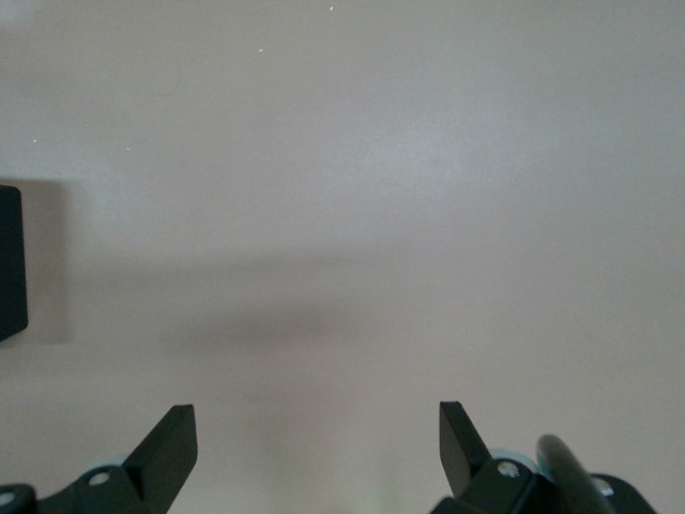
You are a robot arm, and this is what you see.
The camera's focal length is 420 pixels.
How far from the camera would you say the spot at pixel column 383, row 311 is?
Close to 63.4 centimeters.
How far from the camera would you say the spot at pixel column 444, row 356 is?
Close to 64.1 centimeters.
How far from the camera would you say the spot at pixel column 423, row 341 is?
Close to 63.9 centimeters.
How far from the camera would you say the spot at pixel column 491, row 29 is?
Close to 57.0 centimeters.
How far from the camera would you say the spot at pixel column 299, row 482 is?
Close to 68.1 centimeters.
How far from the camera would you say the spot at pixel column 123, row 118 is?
Close to 60.1 centimeters.
